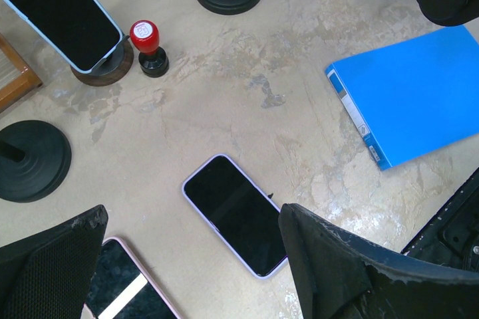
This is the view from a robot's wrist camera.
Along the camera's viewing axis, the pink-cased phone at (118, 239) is 340 millimetres out.
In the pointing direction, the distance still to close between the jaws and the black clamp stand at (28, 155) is 169 millimetres.
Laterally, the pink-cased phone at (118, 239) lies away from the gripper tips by 106 millimetres to the left.
